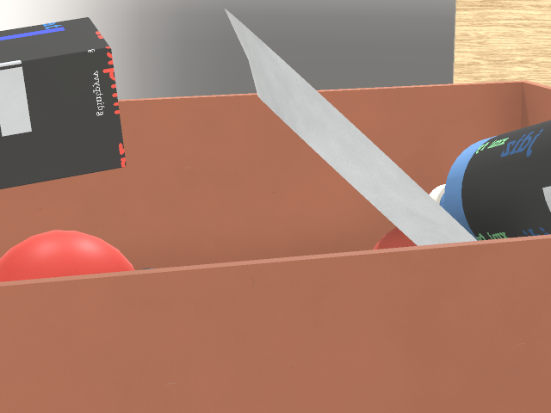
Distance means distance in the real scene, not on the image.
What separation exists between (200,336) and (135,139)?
0.41 metres

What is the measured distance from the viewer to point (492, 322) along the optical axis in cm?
68.8

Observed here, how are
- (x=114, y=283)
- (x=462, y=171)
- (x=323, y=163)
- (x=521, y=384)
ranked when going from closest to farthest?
1. (x=114, y=283)
2. (x=521, y=384)
3. (x=462, y=171)
4. (x=323, y=163)

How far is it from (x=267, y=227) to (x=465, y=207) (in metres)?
0.26

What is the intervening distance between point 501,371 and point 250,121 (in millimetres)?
399

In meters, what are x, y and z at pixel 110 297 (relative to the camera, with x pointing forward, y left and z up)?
(0.624, 0.059, -0.033)

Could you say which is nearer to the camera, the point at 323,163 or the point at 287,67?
the point at 287,67

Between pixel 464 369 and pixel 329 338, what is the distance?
6.2 centimetres

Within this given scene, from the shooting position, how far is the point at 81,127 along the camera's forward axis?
0.90m

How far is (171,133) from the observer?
1.04 metres

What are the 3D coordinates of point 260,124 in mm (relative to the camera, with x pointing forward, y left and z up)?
(1064, 9, 50)

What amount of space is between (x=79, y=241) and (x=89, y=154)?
13.0 cm

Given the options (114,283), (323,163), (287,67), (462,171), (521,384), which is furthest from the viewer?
(323,163)

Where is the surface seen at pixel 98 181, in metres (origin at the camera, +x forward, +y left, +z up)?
(1.031, 0.105, 0.015)

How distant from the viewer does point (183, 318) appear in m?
0.64

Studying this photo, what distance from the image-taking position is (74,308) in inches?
24.38

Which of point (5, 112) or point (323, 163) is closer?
point (5, 112)

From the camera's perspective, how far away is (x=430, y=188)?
1.12 metres

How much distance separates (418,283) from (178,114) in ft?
1.30

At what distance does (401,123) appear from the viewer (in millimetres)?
1101

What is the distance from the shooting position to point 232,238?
1.07 meters

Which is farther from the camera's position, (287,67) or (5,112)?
(5,112)

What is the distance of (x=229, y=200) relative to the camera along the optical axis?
3.498ft
